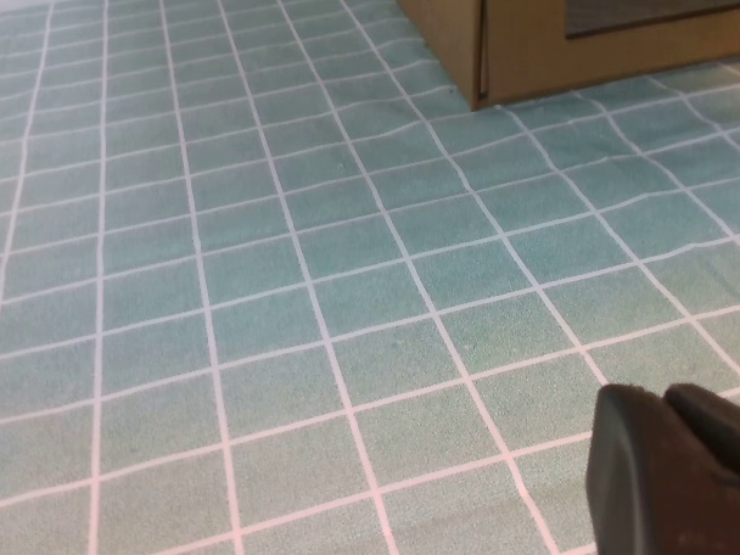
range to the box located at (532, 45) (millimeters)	421
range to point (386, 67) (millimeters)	499
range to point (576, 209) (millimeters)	364
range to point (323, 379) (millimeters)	295
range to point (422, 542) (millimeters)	239
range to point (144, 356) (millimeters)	314
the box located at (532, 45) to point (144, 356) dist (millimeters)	272
